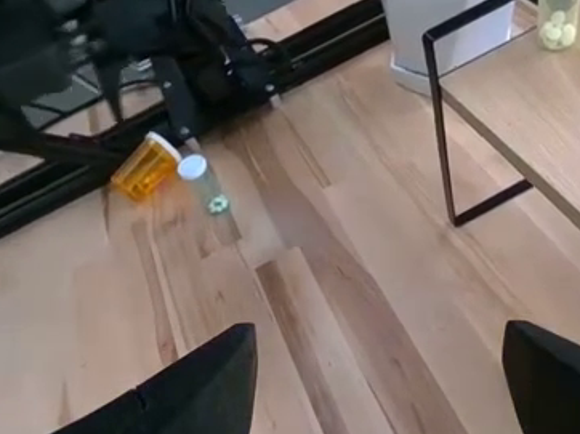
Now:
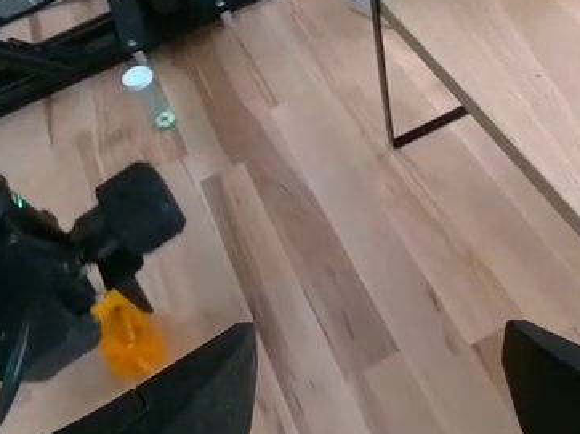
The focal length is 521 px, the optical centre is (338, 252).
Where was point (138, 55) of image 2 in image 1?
[191, 141]
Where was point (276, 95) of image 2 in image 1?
[328, 175]
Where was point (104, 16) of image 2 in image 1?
[158, 105]
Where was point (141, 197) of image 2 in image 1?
moved
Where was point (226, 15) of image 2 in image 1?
[275, 98]
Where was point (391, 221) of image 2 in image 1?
[459, 306]
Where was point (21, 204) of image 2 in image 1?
moved
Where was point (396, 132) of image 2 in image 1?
[457, 209]
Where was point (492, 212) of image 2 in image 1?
[569, 293]
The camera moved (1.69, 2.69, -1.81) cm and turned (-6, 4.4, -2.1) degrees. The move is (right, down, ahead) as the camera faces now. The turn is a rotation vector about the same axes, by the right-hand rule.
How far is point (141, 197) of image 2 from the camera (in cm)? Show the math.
In image 1: it moved, so can't triangulate
Estimated depth ≈ 29.2 cm
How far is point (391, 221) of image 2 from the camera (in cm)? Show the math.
In image 1: (459, 306)
Lens distortion: small
Without the rotation = (459, 306) rotated by (6, -4.4, 2.1) degrees = (416, 254)
Disparity in y = 254 - 221 = 33 px
Pixels from centre = 254 - 252 = 2 px
Depth = (focal length · move down - pixels from centre · move ahead) / disparity = (521 · 2.69 - 2 · (-1.81)) / 33 = (1401.49 - (-3.62)) / 33 = 1405.11 / 33 = 42.6 cm
